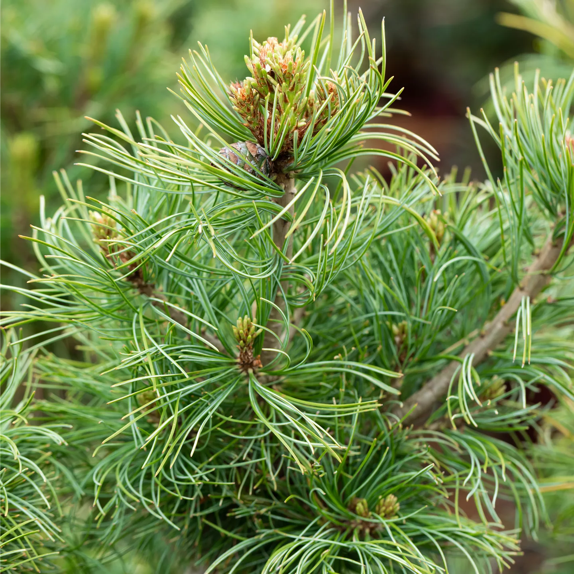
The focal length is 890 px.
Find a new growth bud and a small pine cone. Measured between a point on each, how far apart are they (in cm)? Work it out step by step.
New growth bud: pixel (283, 89), depth ~ 39.5 cm
Small pine cone: pixel (250, 155), depth ~ 41.3 cm
Difference across the image ~ 3.1 cm
Depth difference = 41.3 - 39.5 = 1.8 cm
Straight-line distance = sqrt(difference across the image**2 + depth difference**2) = sqrt(3.1**2 + 1.8**2) = 3.6 cm
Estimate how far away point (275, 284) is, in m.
0.443
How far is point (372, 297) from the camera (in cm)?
51.1
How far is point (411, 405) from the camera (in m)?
0.517
